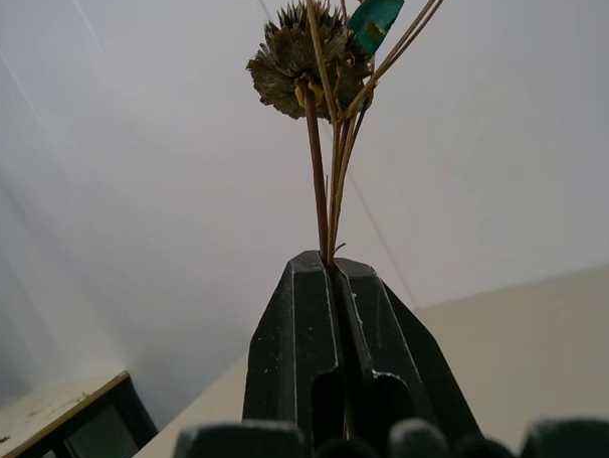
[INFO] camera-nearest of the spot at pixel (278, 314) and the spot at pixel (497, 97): the spot at pixel (278, 314)
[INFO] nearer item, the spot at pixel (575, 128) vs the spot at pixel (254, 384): the spot at pixel (254, 384)
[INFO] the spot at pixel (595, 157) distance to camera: 0.464 m
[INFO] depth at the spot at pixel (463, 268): 0.596 m
